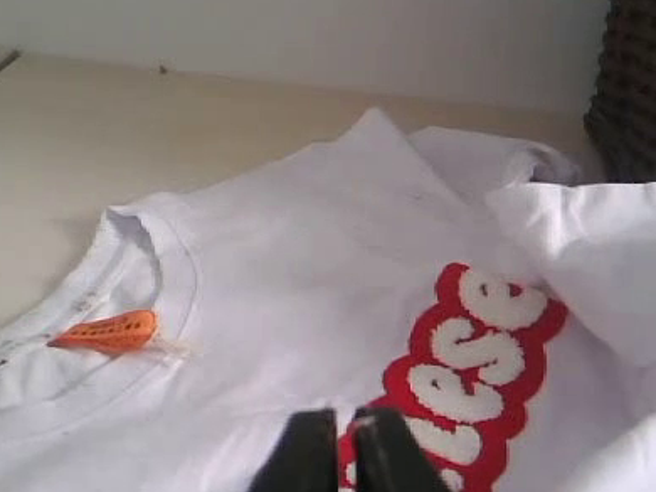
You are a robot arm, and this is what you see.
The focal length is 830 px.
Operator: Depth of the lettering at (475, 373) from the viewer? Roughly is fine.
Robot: 367 millimeters
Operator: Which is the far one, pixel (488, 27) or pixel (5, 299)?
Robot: pixel (488, 27)
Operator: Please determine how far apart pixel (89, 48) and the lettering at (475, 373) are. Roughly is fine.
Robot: 445 millimeters
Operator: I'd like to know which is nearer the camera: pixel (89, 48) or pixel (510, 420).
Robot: pixel (510, 420)
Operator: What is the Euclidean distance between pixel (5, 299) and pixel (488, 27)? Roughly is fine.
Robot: 381 millimeters
